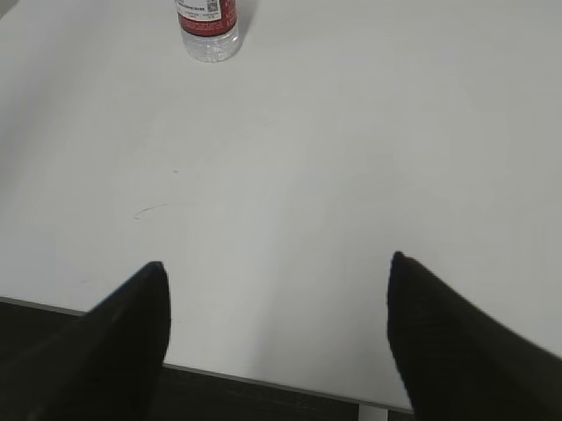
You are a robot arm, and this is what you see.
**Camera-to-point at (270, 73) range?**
48.2 centimeters

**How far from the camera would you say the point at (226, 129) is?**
43.5 centimeters

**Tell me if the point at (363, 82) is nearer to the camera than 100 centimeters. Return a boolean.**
true

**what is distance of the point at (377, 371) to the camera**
31.1 centimeters

